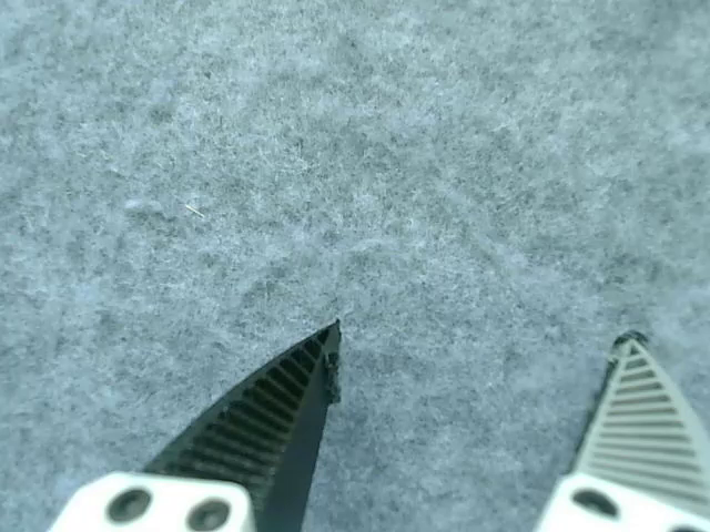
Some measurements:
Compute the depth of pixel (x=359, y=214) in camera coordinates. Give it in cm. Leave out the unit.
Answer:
13.6
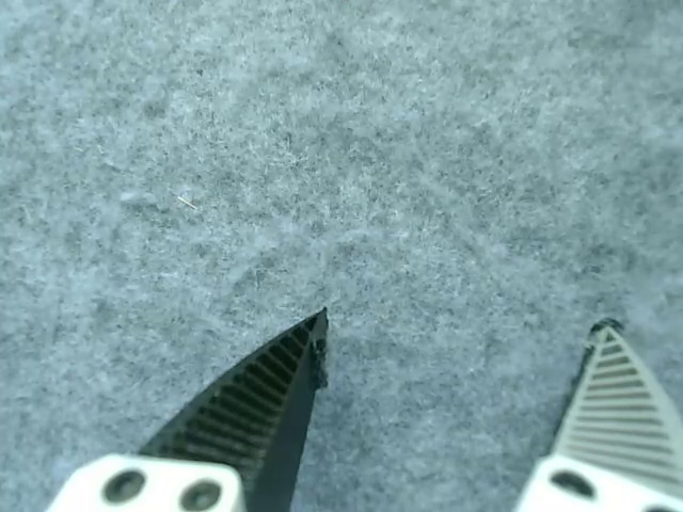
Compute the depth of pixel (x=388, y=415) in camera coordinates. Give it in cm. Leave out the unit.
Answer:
13.2
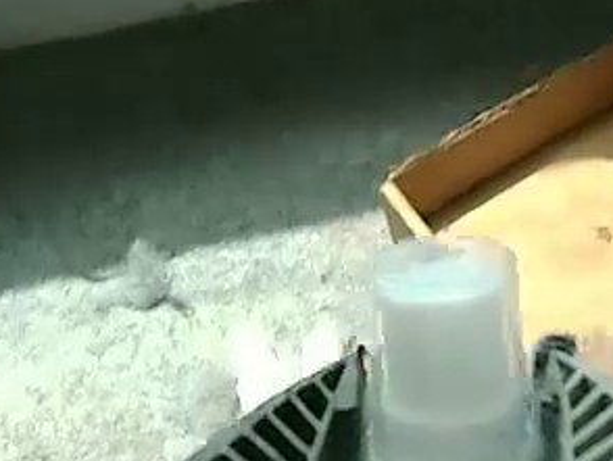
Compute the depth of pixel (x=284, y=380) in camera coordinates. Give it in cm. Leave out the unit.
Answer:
41.4
